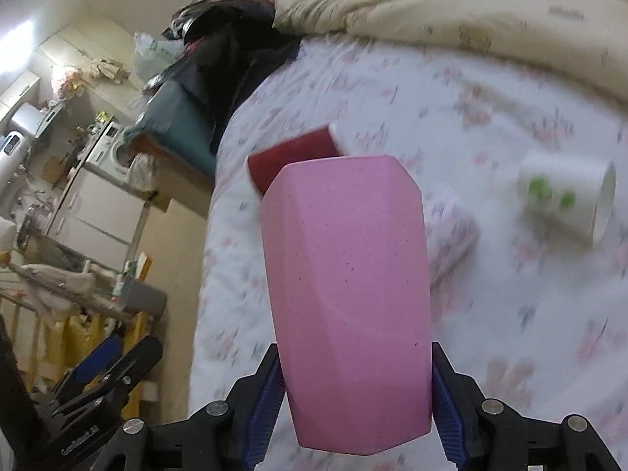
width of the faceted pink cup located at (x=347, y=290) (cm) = 4.9
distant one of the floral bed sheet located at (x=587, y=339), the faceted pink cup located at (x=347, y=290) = floral bed sheet
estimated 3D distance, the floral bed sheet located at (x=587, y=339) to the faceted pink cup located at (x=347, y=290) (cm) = 21.8
